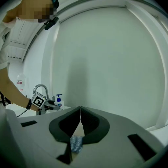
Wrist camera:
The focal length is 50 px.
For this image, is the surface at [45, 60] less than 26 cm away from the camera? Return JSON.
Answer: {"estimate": false}
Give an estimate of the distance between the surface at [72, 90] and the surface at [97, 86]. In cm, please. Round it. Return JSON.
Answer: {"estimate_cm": 28}
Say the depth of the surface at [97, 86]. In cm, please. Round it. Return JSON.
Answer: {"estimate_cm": 43}
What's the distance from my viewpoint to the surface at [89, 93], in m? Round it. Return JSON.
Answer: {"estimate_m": 0.46}
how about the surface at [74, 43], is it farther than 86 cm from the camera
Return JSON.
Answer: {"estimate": false}
